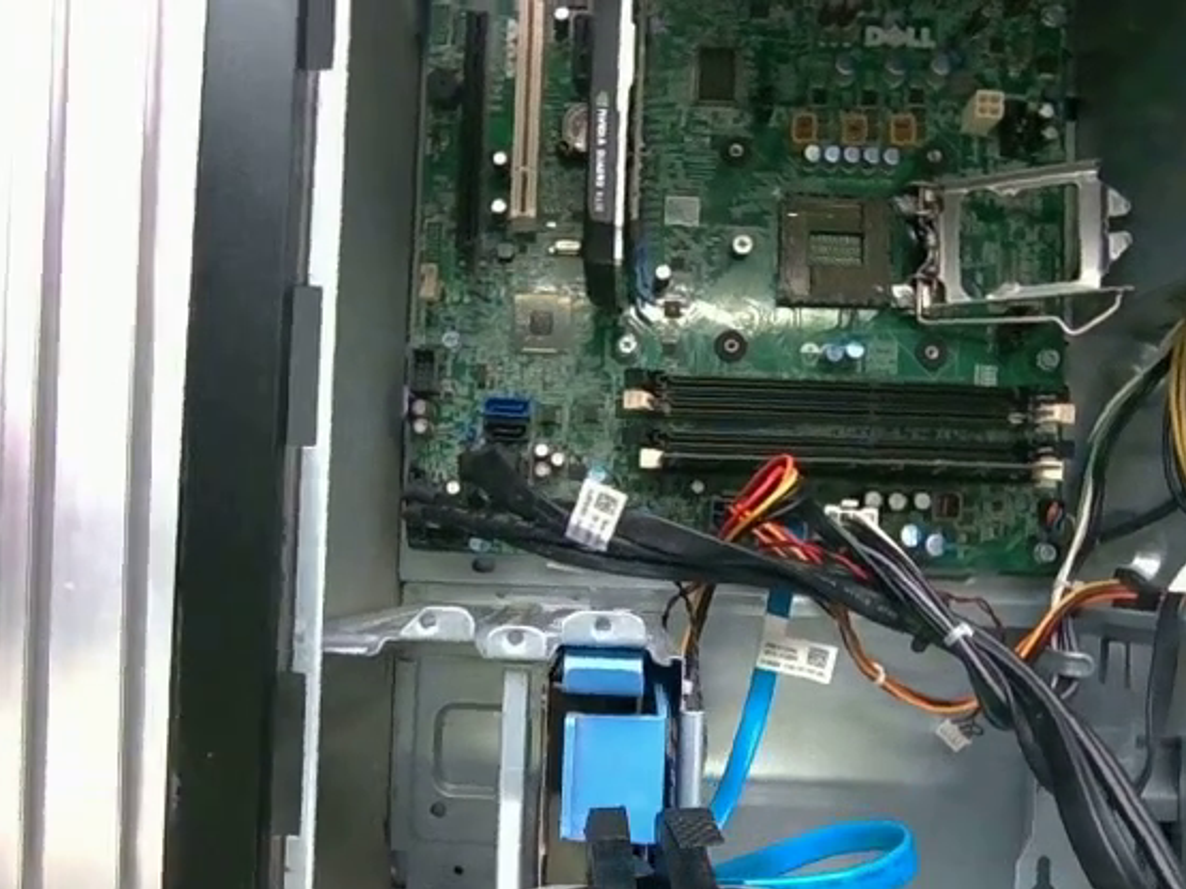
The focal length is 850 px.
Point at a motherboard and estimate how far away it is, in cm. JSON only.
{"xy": [731, 234], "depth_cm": 32.0}
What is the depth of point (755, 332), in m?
0.318
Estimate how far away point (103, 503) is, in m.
0.340
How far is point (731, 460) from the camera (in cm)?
30.3
